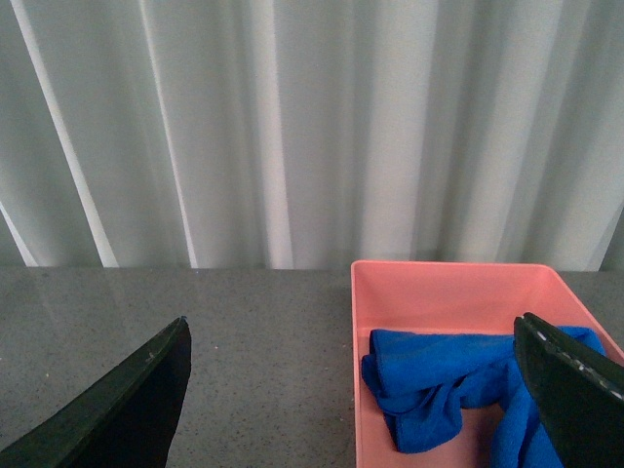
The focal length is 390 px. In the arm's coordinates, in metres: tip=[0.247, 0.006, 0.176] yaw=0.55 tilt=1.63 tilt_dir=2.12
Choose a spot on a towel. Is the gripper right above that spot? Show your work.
Towel: pixel (458, 385)
Where the gripper would land: below the image
Gap right in the image: about 0.128 m
Gap up in the image: about 0.193 m
Image right, in the arm's axes = (cos(yaw), sin(yaw)) = (cos(0.55), sin(0.55)) = (0.853, 0.523)
Image up, in the arm's axes = (-sin(yaw), cos(yaw)) = (-0.523, 0.853)
Move = gap right * image right + gap up * image up = 0.128 * (0.853, 0.523) + 0.193 * (-0.523, 0.853) = (0.008, 0.232) m
Goal = tip + move = (0.247, 0.006) + (0.008, 0.232) = (0.255, 0.238) m
Distance to move = sqrt(0.008^2 + 0.232^2) = 0.232 m
Lined up (within 0.02 m)? 0.232 >= 0.02, so no
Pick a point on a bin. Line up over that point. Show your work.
Bin: pixel (409, 283)
Where the gripper would land: below the image
Gap right in the image: about 0.109 m
Gap up in the image: about 0.339 m
Image right, in the arm's axes = (cos(yaw), sin(yaw)) = (cos(0.55), sin(0.55)) = (0.853, 0.523)
Image up, in the arm's axes = (-sin(yaw), cos(yaw)) = (-0.523, 0.853)
Move = gap right * image right + gap up * image up = 0.109 * (0.853, 0.523) + 0.339 * (-0.523, 0.853) = (-0.084, 0.346) m
Goal = tip + move = (0.247, 0.006) + (-0.084, 0.346) = (0.163, 0.352) m
Distance to move = sqrt((-0.084)^2 + 0.346^2) = 0.356 m
Lined up before the move (within 0.02 m)? 0.356 >= 0.02, so no
